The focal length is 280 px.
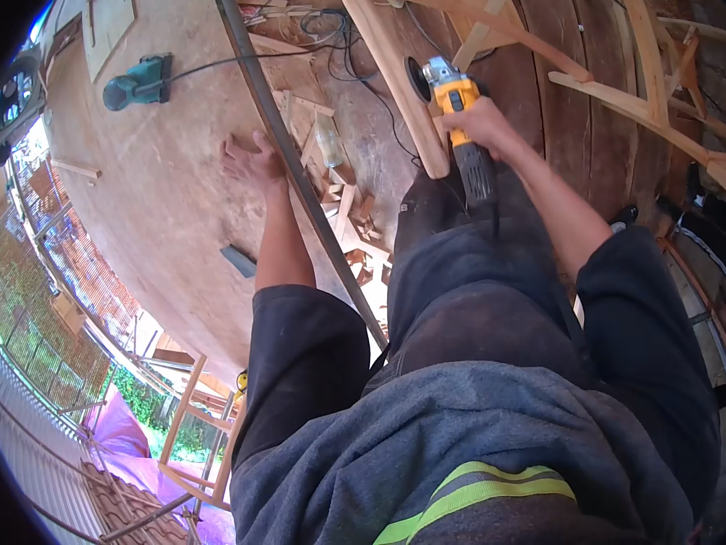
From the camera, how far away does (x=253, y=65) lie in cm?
37.2

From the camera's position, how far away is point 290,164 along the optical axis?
1.637 feet

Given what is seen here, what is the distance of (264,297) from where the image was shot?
0.33 metres

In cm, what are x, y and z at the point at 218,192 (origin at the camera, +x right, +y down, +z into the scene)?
(-32.4, -17.3, 54.1)

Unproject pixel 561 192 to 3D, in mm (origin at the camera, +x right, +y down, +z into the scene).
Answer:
(244, -100, 271)

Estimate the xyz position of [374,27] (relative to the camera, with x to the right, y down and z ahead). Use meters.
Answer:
(0.005, -0.396, 0.321)

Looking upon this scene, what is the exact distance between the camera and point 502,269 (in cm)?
46.7

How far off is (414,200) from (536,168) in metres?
0.56

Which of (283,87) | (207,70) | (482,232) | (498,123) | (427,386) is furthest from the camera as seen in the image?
(283,87)

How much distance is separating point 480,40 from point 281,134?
23.04 inches

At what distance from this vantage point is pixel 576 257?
278 millimetres

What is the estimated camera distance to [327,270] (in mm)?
648

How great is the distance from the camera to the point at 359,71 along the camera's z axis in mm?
908

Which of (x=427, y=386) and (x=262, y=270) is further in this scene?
(x=262, y=270)

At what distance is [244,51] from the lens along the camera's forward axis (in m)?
0.34

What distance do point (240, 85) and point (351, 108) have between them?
2.565ft

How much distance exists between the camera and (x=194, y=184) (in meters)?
0.53

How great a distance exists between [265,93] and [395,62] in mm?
240

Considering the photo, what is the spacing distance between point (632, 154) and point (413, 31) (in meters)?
1.24

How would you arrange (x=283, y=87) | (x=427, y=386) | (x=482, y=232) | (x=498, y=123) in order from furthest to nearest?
(x=283, y=87) > (x=482, y=232) > (x=498, y=123) > (x=427, y=386)

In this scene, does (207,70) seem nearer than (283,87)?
Yes

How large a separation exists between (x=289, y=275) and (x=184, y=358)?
2647 mm
